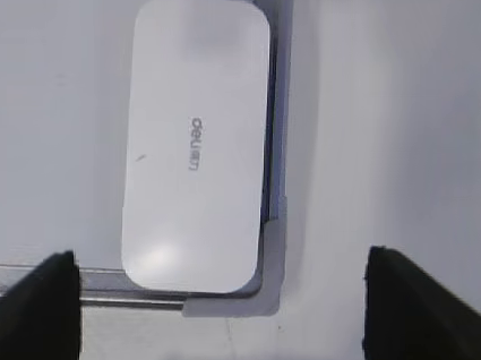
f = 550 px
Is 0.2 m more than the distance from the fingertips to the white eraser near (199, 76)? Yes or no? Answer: yes
